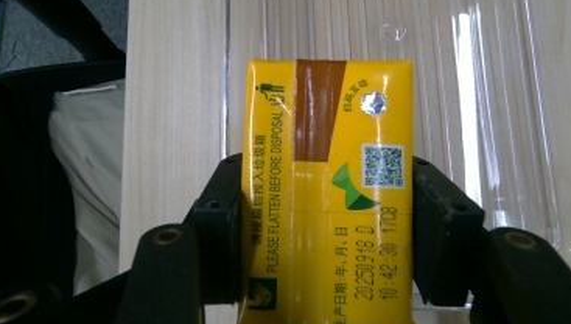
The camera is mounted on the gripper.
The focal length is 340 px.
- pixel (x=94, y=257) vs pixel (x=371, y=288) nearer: Pixel (x=371, y=288).
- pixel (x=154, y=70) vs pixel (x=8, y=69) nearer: Pixel (x=154, y=70).
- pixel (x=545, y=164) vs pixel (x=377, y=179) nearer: Pixel (x=377, y=179).
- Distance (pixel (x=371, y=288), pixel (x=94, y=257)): 0.30m.
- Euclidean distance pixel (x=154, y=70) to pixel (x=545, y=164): 0.23m.
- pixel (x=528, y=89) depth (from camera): 0.18m.
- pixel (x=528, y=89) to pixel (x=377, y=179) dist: 0.17m.
